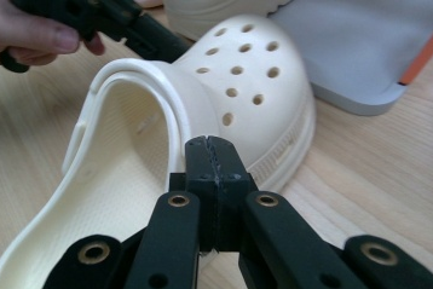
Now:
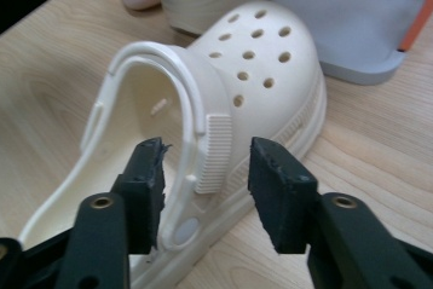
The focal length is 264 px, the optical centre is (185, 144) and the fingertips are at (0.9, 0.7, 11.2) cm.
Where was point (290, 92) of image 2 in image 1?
[280, 109]
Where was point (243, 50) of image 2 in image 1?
[231, 65]
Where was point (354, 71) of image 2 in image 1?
[350, 100]
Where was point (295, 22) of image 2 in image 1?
[283, 37]
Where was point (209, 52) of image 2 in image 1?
[197, 67]
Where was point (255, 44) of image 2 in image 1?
[243, 58]
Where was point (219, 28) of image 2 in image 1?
[206, 42]
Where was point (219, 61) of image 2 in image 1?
[207, 76]
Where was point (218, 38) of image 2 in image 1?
[205, 52]
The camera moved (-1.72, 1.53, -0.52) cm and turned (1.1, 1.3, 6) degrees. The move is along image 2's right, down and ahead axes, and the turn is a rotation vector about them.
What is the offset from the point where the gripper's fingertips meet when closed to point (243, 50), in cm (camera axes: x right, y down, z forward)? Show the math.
Same point in image 1: (231, 65)
Lens distortion: small
Corrected for the turn = (231, 65) rotated by (-1.1, -1.3, -6) degrees = (216, 67)
Disparity in x = 216 - 243 = -27 px
Pixels from centre = 216 - 185 = 31 px
Depth = (focal length * move right - pixels from centre * move ahead) / disparity = (264 * (-1.72) - 31 * (-0.52)) / (-27) = (-454.08 - (-16.12)) / (-27) = -437.96 / (-27) = 16.2 cm
Right of the camera = (x - centre x) * depth / focal length = (243 - 185) * 16.2 / 264 = 3.6 cm
Down from the camera = (y - centre y) * depth / focal length = (50 - 144) * 16.2 / 264 = -5.8 cm
Offset = (right, down, depth) - fingertips = (3.6, -5.8, 16.2) - (0.9, 0.7, 11.2) = (2.7, -6.5, 5.0) cm
Would the fingertips close on that exact spot? no
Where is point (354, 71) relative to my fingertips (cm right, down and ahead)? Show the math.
Same point in image 1: (350, 100)
Lens distortion: small
Corrected for the turn = (350, 100) rotated by (-1.1, -1.3, -6) degrees = (336, 89)
Disparity in x = 336 - 354 = -18 px
Pixels from centre = 336 - 185 = 151 px
Depth = (focal length * move right - pixels from centre * move ahead) / disparity = (264 * (-1.72) - 151 * (-0.52)) / (-18) = (-454.08 - (-78.52)) / (-18) = -375.56 / (-18) = 20.9 cm
Right of the camera: about 13.6 cm
Down from the camera: about -5.8 cm
Offset = (right, down, depth) - fingertips = (13.6, -5.8, 20.9) - (0.9, 0.7, 11.2) = (12.7, -6.5, 9.7) cm
Would the fingertips close on that exact spot? no
